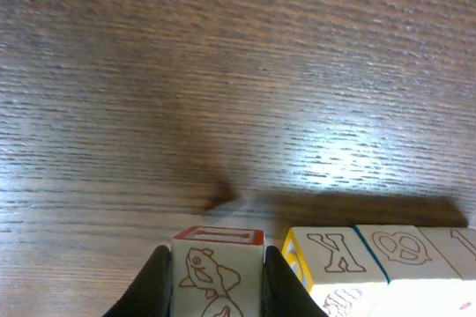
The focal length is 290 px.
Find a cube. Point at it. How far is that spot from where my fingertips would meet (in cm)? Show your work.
Where the fingertips would meet: pixel (215, 262), depth ≈ 9.5 cm
Cube: pixel (217, 254), depth ≈ 8.6 cm
Ahead = object depth − fingertip depth = 8.6 − 9.5 = -0.9 cm
Right of the fingertips ≈ 0.1 cm
Down from the fingertips ≈ -0.6 cm
Total distance = √(ahead² + right² + down²) = √((-0.9)² + 0.1² + (-0.6)²) = 1.1 cm
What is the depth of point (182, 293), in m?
0.086
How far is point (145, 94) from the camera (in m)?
0.091
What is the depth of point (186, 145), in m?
0.102
